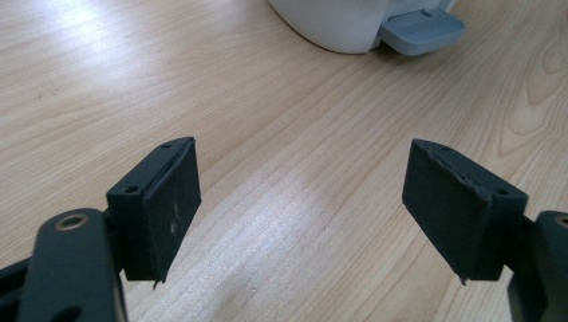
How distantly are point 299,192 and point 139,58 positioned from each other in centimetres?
17.7

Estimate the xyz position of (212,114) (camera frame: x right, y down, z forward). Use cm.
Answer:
(-5.1, -3.3, 20.8)

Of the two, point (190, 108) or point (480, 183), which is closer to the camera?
point (480, 183)

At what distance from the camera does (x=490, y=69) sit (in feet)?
0.848

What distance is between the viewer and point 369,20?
0.227 meters

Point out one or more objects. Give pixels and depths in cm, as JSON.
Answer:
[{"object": "pedal", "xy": [422, 31], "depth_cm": 23.2}]

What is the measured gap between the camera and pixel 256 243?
0.513 ft

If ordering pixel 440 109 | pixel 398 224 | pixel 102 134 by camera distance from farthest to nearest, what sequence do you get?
pixel 440 109
pixel 102 134
pixel 398 224

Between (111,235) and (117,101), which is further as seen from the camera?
(117,101)

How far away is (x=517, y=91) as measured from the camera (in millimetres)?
242

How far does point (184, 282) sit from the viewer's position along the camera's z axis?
0.143 metres

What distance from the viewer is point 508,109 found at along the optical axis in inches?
9.00

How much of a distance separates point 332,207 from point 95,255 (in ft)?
0.431

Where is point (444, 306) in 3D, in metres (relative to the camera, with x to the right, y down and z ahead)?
(0.079, 0.072, 0.143)

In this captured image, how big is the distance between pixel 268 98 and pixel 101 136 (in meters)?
0.117

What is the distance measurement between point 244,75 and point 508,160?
20.1cm

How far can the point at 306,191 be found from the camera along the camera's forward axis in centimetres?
17.6

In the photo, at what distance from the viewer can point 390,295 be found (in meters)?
0.144
